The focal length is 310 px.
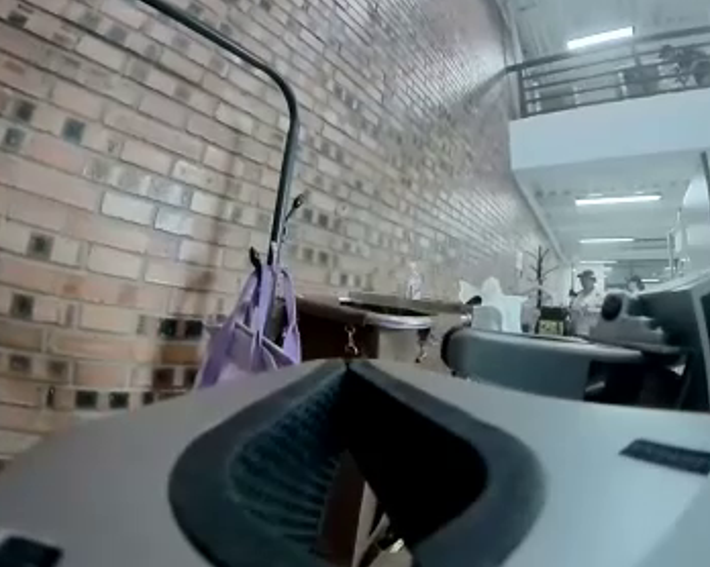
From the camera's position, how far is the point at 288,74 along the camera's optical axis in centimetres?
81.9

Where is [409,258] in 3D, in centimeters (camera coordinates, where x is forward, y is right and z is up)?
(150.4, 26.6, 12.1)

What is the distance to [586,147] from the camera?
2.753 metres

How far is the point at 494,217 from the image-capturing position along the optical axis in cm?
270.5

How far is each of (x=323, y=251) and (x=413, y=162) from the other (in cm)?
77.3

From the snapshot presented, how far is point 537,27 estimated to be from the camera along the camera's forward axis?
11.301 ft

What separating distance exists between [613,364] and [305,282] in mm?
919

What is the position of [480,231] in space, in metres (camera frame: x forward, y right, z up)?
(2.380, 1.021, 0.394)

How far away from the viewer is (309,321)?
2.663 feet

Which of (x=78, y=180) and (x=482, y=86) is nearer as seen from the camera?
(x=78, y=180)

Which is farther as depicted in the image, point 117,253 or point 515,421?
point 117,253

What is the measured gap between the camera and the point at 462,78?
1.982m

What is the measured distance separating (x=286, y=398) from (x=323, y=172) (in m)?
1.004

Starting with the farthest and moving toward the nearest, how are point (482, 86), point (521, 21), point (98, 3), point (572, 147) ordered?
point (521, 21) > point (572, 147) > point (482, 86) > point (98, 3)

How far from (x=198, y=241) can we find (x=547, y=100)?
4426 mm

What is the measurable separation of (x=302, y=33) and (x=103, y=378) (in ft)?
3.853

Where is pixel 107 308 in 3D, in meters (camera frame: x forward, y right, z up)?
(0.571, -0.527, -0.080)

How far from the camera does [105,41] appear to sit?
42.7 cm

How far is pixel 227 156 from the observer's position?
72.7 cm

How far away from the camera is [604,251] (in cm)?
474.8

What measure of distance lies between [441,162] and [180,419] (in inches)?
75.52

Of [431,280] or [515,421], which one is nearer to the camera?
[515,421]

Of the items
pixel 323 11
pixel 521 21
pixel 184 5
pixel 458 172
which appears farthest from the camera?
pixel 521 21
